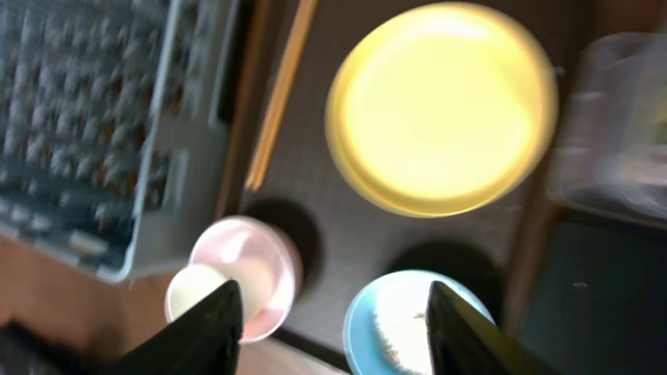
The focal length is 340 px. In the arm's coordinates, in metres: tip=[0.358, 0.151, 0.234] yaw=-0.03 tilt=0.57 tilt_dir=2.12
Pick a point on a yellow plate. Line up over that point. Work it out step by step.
Yellow plate: pixel (441, 103)
Where the gripper would land: (414, 232)
Offset right in the picture ≈ 0.025 m
Offset up in the picture ≈ 0.119 m
Picture right, in the arm's axes = (cos(yaw), sin(yaw)) = (cos(-0.03), sin(-0.03)) = (1.000, -0.030)
Picture up, in the arm's axes = (-sin(yaw), cos(yaw)) = (0.030, 1.000)
Move = offset right × picture right + offset up × picture up = 0.025 × (1.000, -0.030) + 0.119 × (0.030, 1.000) = (0.029, 0.118) m
Goal = tip + move = (0.358, 0.151) + (0.029, 0.118) = (0.387, 0.269) m
Distance to move = √(0.029² + 0.118²) = 0.122 m
Lined up before the move (within 0.02 m)? 0.122 ≥ 0.02, so no
